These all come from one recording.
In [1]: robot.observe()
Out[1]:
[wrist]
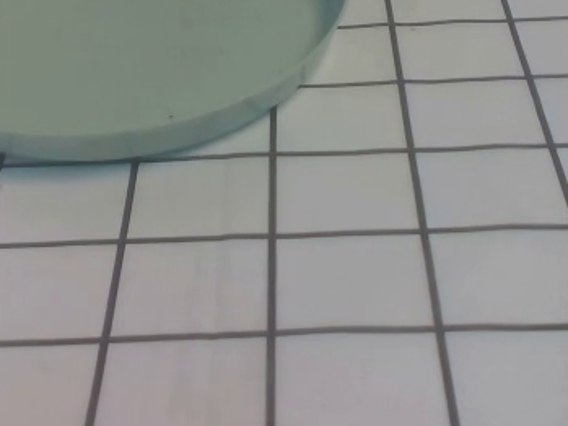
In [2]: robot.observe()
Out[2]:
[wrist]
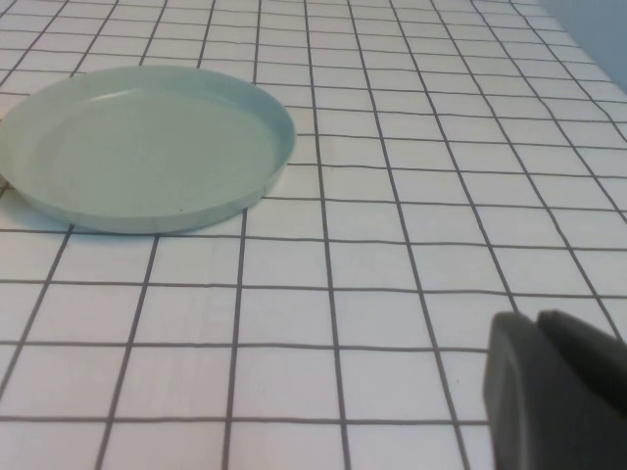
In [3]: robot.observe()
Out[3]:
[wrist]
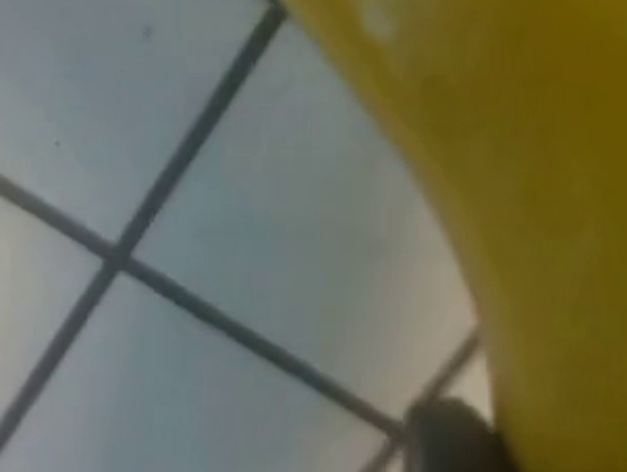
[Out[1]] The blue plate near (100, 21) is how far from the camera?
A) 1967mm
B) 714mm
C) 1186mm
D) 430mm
D)
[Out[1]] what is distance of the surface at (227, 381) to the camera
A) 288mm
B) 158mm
A)
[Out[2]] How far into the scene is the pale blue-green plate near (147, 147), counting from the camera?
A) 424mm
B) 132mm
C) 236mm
A)
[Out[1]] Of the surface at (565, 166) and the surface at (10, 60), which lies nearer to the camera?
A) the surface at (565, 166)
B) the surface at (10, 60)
A)
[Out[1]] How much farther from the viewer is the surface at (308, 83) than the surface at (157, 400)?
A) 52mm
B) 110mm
B)
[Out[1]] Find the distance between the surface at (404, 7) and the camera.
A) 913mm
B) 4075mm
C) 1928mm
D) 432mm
D)
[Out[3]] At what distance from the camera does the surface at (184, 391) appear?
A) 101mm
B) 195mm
B)
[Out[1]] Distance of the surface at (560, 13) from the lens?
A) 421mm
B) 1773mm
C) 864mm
A)
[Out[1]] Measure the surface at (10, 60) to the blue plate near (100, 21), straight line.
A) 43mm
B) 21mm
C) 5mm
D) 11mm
A)
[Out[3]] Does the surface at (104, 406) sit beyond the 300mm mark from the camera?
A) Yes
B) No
B)
